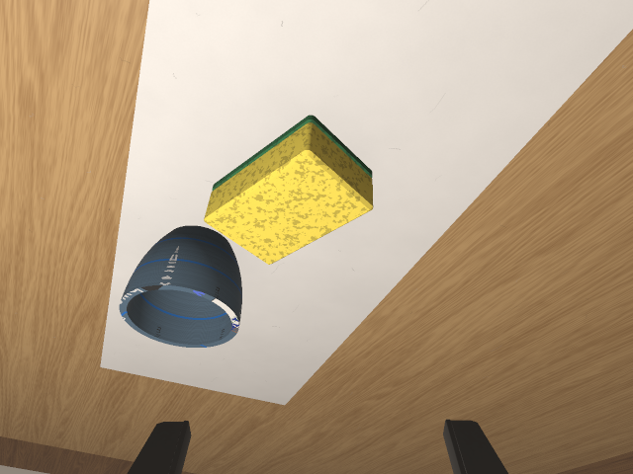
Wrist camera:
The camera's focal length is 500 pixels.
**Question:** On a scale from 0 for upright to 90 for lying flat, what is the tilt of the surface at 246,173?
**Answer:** 1 degree

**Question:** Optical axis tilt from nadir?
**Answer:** 50 degrees

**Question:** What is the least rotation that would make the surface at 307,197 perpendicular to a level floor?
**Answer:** 90 degrees

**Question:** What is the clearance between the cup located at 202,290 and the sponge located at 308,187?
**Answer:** 2.1 cm

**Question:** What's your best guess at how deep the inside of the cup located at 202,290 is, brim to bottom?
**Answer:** 5.9 cm

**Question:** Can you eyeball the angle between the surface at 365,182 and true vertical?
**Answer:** 0 degrees

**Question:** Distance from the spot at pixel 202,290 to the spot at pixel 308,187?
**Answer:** 9.4 cm

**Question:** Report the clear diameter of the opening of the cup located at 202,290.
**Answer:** 6.9 cm

